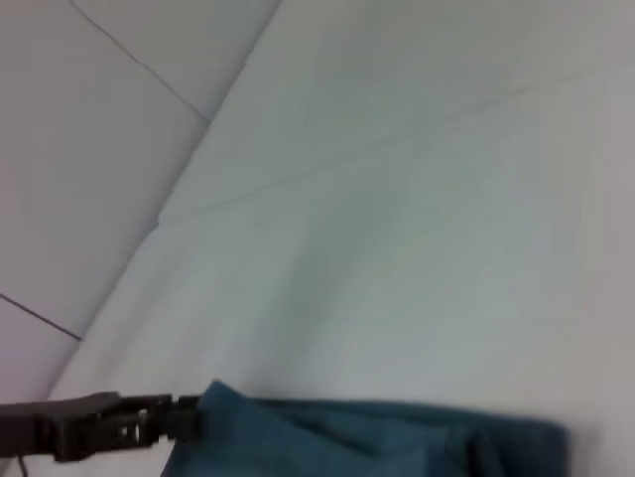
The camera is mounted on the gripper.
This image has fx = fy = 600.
Q: distance camera point <76, 189>
Give it in m.
A: 0.816 m.
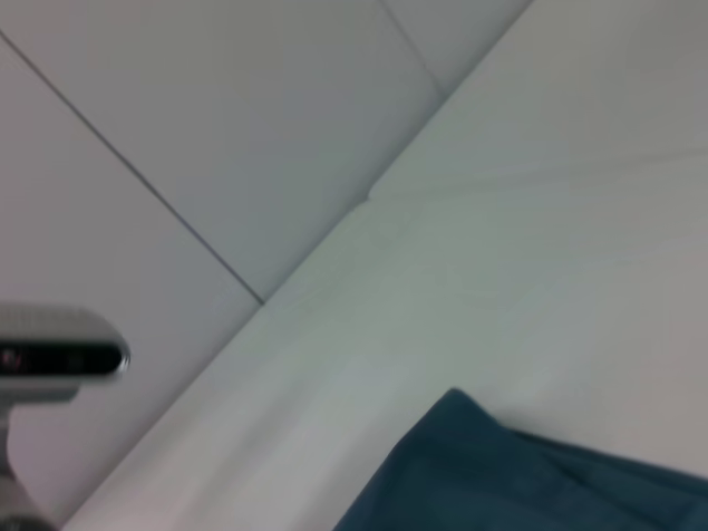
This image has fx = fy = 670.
Q: distance camera point <656, 114>
Give it in m.
A: 0.516 m.
